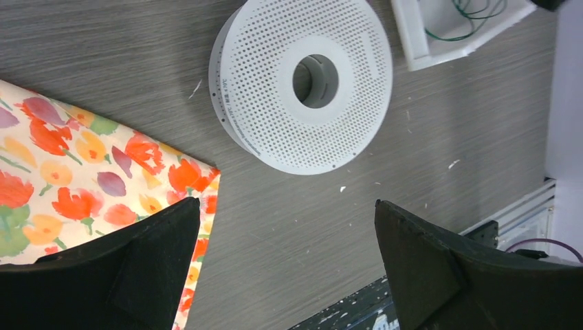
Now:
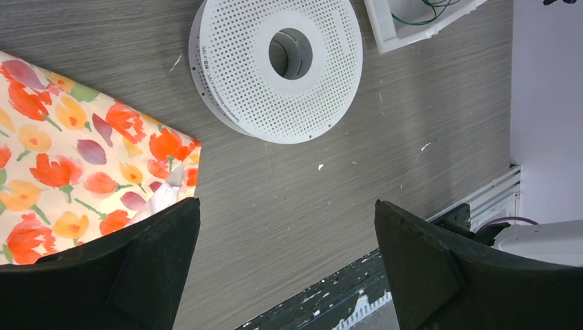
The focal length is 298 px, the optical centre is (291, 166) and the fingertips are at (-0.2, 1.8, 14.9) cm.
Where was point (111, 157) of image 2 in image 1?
[130, 189]
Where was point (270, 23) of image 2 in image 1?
[295, 51]
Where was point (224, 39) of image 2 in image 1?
[246, 71]
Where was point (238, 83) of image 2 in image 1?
[260, 115]
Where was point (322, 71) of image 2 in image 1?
[348, 97]
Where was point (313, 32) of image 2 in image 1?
[340, 57]
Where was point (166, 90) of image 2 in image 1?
[185, 117]
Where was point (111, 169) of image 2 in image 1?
[130, 200]
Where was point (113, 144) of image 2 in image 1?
[133, 176]
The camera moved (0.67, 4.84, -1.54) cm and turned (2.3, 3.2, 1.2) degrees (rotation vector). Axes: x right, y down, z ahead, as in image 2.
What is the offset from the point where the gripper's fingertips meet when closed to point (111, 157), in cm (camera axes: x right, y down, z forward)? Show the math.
Match in image 1: (130, 189)
Lens distortion: small
With the camera's turn undone = (130, 189) rotated by (-2.3, -3.2, -1.2) degrees = (108, 206)
Shift in y = 206 - 157 = 49 px
Pixels from centre = 206 - 166 = 40 px
Depth = (focal length · move down - pixels from centre · move ahead) / shift = (298 · 4.84 - 40 · (-1.54)) / 49 = (1442.32 - (-61.6)) / 49 = 1503.92 / 49 = 30.7 cm
Right of the camera ≈ -18.8 cm
Down from the camera ≈ -0.9 cm
From the fingertips = (right, down, depth) - fingertips = (-18.8, -0.9, 30.7) - (-0.2, 1.8, 14.9) = (-18.6, -2.7, 15.8) cm
Is that point where the fingertips would close? no
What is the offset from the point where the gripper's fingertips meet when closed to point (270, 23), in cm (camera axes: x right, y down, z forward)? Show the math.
Match in image 1: (295, 51)
Lens distortion: small
With the camera's turn undone = (295, 51) rotated by (-2.3, -3.2, -1.2) degrees = (276, 65)
Shift in y = 65 - 23 = 42 px
Pixels from centre = 65 - 166 = -101 px
Depth = (focal length · move down - pixels from centre · move ahead) / shift = (298 · 4.84 - (-101) · (-1.54)) / 42 = (1442.32 - 155.54) / 42 = 1286.78 / 42 = 30.6 cm
Right of the camera ≈ -2.1 cm
Down from the camera ≈ -14.8 cm
From the fingertips = (right, down, depth) - fingertips = (-2.1, -14.8, 30.6) - (-0.2, 1.8, 14.9) = (-1.9, -16.6, 15.7) cm
Is that point where the fingertips would close? no
